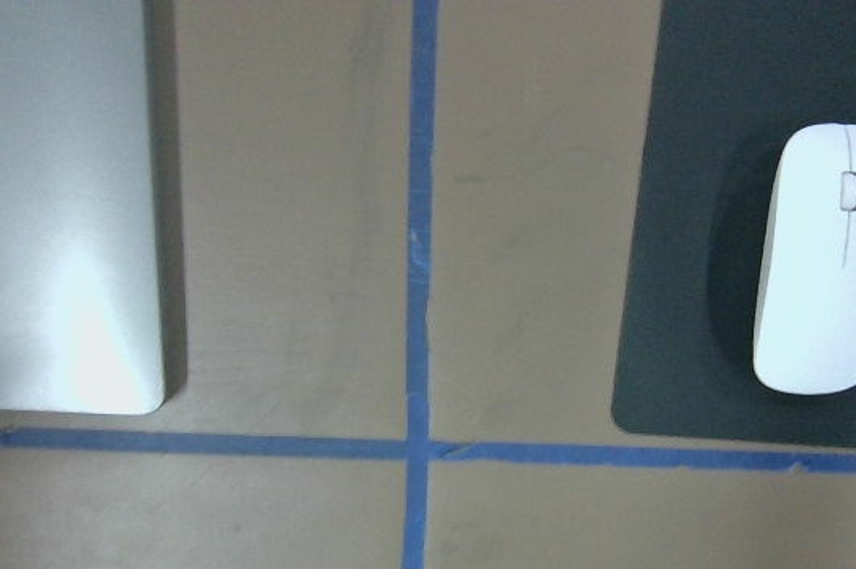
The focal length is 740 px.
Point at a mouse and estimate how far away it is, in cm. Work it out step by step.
Location: (837, 224)
Edge pixels: (817, 394), (852, 124)
Apparent size = sqrt((852 - 817)^2 + (394 - 124)^2) = 272 px
True size ≈ 11.1 cm
Distance from the camera = focal length * true size / apparent size = 740 * 11.1 / 272 = 30.2 cm
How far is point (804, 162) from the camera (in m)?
0.29
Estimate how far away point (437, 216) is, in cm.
30.9
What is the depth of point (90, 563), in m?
0.34
